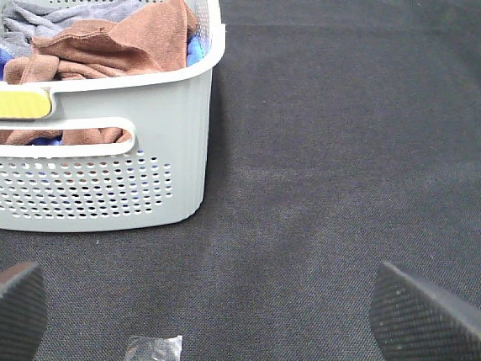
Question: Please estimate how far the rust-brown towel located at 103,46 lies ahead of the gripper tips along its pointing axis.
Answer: Roughly 35.9 cm.

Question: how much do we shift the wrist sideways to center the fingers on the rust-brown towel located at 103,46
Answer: That's 10.6 cm left.

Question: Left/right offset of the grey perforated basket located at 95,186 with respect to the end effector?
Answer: Should be 9.5 cm left.

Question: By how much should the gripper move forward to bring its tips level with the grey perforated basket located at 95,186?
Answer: Looks like 23.3 cm.

